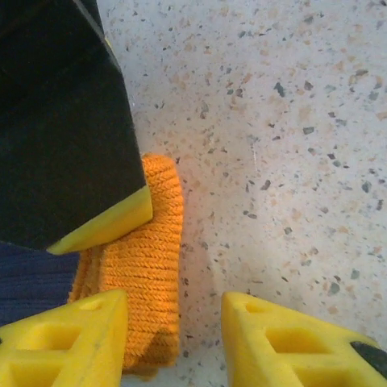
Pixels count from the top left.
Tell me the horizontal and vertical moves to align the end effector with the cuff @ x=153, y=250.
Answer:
left: 0.007 m and up: 0.005 m
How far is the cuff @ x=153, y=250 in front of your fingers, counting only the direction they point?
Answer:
0.021 m
